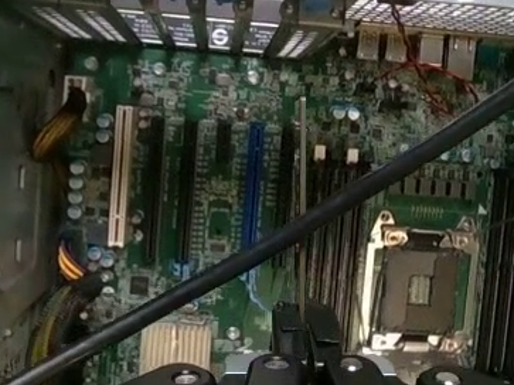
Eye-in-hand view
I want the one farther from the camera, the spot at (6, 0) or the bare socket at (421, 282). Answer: The bare socket at (421, 282)
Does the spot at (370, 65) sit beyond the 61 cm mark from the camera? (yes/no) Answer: No
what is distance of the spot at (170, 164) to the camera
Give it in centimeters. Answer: 35.3 cm
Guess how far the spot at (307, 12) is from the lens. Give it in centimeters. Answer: 24.1 cm
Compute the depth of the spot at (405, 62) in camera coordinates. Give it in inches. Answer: 13.8 in
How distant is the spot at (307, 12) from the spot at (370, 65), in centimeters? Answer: 12.5 cm
